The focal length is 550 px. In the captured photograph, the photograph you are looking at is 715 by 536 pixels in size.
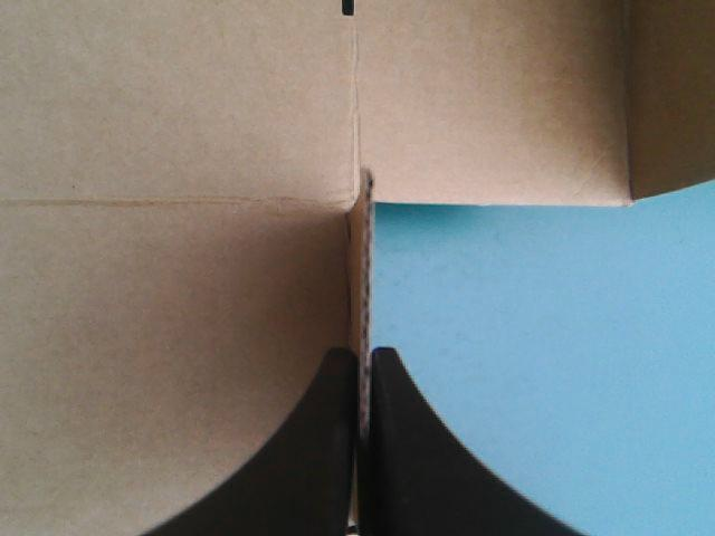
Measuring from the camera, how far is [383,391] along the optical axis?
9.6cm

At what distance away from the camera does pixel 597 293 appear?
10.16 inches

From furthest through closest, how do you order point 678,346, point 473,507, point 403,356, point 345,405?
point 678,346, point 403,356, point 345,405, point 473,507

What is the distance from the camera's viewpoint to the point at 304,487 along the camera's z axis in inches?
2.72

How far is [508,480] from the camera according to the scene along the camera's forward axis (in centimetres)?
23.8

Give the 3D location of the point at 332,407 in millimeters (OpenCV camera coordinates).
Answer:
(-4, 27, 91)

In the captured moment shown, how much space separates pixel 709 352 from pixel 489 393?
0.427 ft

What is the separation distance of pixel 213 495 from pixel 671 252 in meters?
0.271

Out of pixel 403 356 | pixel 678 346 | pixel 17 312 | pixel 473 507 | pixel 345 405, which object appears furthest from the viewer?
pixel 678 346

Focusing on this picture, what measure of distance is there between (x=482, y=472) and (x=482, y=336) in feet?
0.546

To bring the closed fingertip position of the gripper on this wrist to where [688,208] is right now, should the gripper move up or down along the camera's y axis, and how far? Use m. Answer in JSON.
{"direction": "up", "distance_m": 0.049}

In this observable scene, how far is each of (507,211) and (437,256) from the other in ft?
0.133

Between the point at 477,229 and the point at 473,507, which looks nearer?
the point at 473,507

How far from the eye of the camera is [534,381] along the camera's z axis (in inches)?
9.61

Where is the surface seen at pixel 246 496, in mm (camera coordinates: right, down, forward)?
(-13, 30, 67)

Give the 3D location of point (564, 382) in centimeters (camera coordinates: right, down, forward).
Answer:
(9.4, 6.3, 25.0)

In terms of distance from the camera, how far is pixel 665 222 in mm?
274

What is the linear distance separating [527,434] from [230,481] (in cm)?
20.1

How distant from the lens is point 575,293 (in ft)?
0.833

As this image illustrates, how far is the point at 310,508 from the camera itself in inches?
2.51

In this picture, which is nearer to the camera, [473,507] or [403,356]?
[473,507]

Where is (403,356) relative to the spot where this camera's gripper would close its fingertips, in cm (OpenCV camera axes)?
(1.8, 1.4, 10.1)

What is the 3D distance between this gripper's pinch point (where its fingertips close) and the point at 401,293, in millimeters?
104

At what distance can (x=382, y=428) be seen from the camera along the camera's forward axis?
0.281ft

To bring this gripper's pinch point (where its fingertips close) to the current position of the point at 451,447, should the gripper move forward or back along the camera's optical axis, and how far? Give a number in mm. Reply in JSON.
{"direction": "back", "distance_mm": 42}

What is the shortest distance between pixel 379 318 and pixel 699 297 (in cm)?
17.4

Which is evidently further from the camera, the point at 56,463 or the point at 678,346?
the point at 678,346
